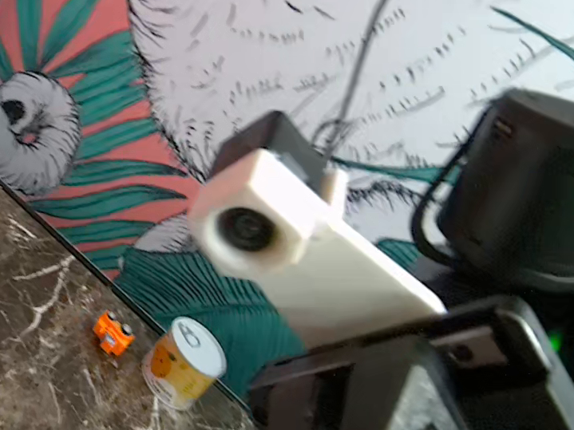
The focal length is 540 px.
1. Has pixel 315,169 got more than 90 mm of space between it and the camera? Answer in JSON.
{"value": true}
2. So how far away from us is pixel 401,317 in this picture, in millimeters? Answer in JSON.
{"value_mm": 206}
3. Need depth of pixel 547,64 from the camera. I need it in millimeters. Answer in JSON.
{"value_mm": 645}
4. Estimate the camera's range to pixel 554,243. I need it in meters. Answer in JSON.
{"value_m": 0.235}
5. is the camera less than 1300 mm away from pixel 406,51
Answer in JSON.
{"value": true}
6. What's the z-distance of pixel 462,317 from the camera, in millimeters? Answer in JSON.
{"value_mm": 196}
